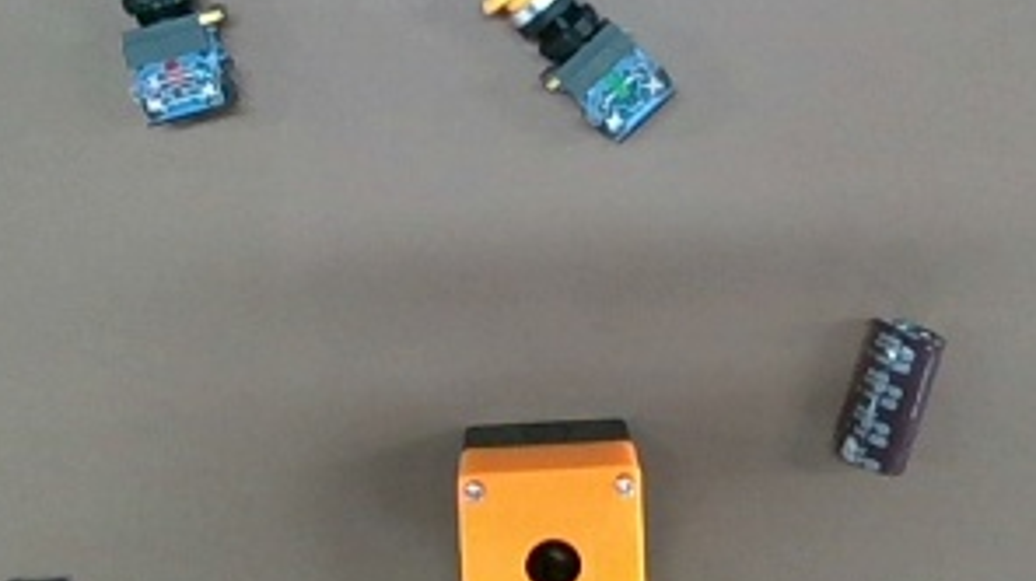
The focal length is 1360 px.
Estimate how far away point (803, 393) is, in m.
0.592
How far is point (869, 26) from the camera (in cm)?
57.6
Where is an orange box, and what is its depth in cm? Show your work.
Pixel: (547, 491)
Edges: (460, 546), (641, 537)
Size in pixels = sqrt((641 - 460)**2 + (546 - 537)**2) = 181 px
Actual size ~ 7.2 cm
Depth = focal length * actual size / size in pixels = 1360 * 7.2 / 181 = 54.1 cm
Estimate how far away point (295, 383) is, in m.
0.582
